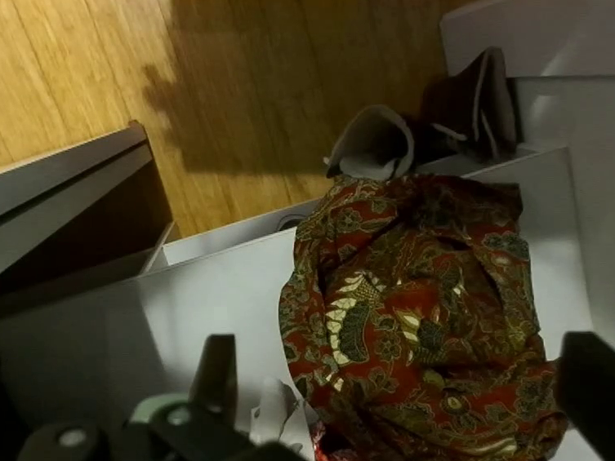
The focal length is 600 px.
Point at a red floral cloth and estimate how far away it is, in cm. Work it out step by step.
Pixel: (422, 374)
Edge pixels: (287, 358), (533, 307)
Size in the image = √((533 - 287)² + (358 - 307)²) = 251 px
Actual size ≈ 33.3 cm
Distance = focal length · actual size / size in the image = 600 · 33.3 / 251 = 79.6 cm
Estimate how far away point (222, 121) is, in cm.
111.4
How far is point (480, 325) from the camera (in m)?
0.755
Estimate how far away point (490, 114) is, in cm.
90.2
